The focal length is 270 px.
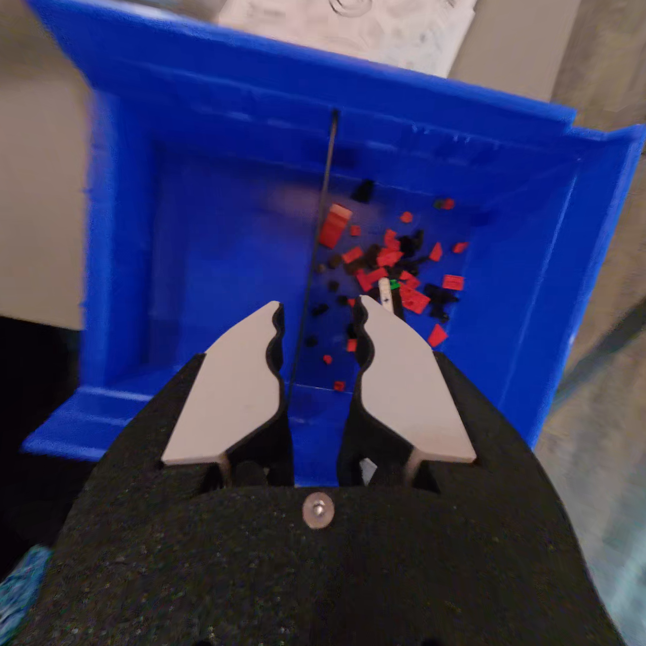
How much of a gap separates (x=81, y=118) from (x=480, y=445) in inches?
12.96

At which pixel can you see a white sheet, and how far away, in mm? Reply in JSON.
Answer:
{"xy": [349, 31], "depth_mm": 198}

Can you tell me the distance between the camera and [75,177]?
0.218 meters

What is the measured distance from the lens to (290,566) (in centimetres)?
4.3

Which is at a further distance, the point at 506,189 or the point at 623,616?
the point at 623,616

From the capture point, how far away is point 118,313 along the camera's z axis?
0.654 ft

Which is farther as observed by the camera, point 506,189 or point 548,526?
point 506,189

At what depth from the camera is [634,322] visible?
3.198 feet

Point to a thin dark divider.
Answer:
[319,223]

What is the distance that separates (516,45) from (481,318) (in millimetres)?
216

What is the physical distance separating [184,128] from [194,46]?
0.253ft

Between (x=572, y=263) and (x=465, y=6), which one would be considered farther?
(x=465, y=6)

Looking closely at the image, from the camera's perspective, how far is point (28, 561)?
0.327 metres

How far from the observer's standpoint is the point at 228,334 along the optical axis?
0.336 ft

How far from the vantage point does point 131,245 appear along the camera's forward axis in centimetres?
20.1

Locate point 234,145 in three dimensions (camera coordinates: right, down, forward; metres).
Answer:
(-0.067, -0.134, 0.204)

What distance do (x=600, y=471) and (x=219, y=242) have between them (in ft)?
5.278

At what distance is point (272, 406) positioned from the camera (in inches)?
2.91

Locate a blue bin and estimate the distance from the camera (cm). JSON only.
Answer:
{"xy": [209, 227], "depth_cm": 22.5}

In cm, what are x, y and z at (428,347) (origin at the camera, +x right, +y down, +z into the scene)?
(3.7, 0.9, 9.5)
